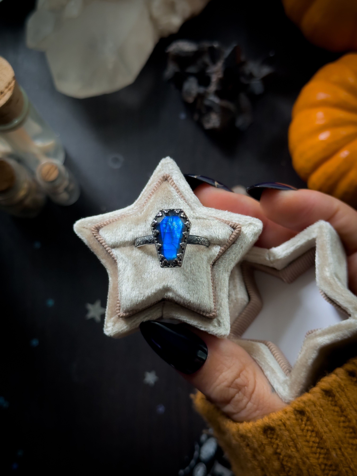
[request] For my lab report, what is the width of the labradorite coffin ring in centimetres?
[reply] 1.9
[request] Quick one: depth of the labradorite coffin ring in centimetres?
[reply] 11.7
